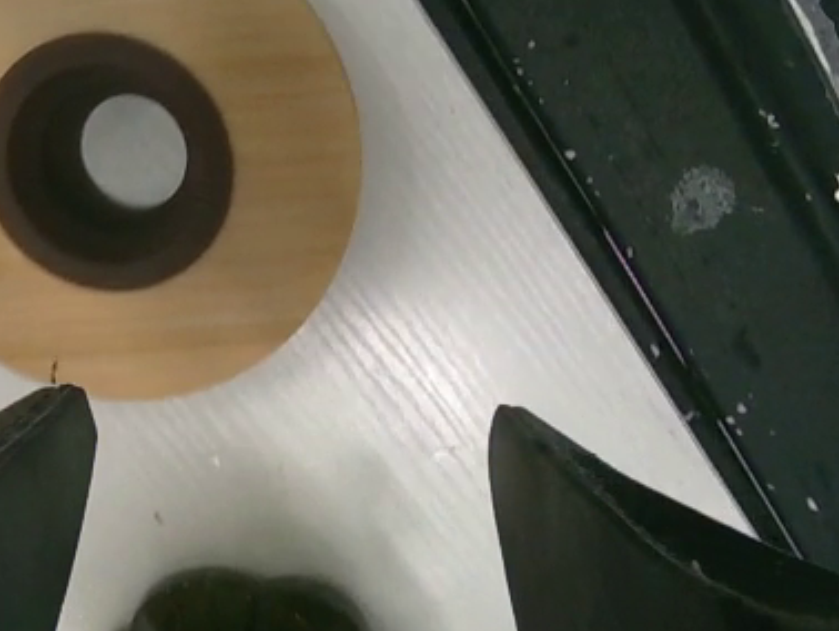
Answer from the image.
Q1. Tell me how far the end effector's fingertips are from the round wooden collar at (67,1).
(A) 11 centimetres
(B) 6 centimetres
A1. (A)

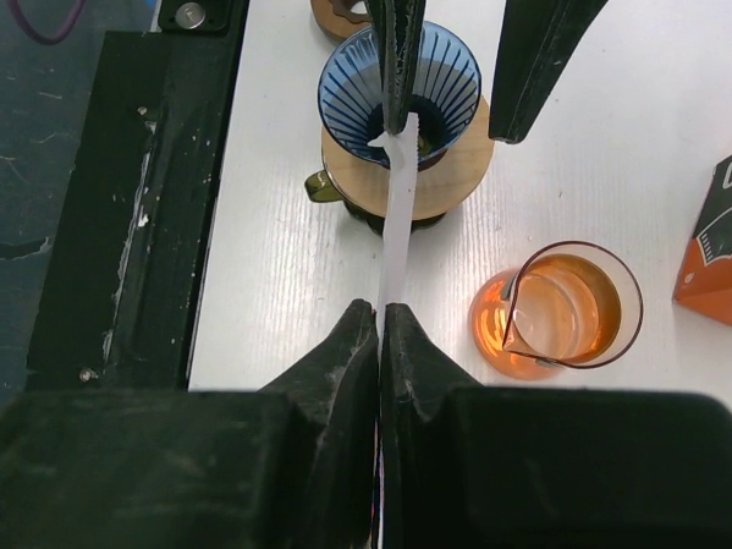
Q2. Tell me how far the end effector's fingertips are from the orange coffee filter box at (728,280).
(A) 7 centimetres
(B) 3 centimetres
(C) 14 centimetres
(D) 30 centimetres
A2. (D)

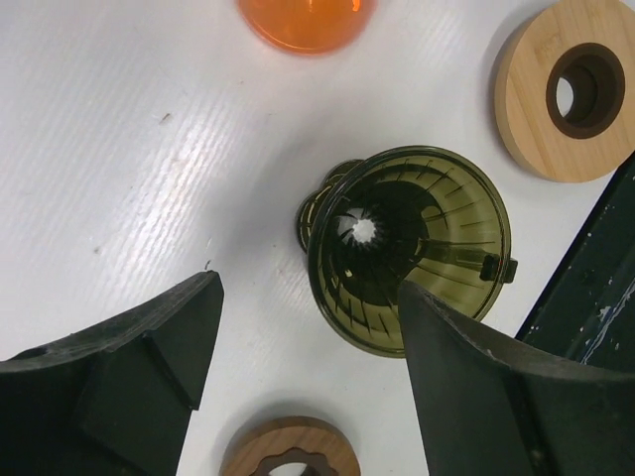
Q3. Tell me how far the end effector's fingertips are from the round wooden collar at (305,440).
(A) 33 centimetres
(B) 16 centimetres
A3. (B)

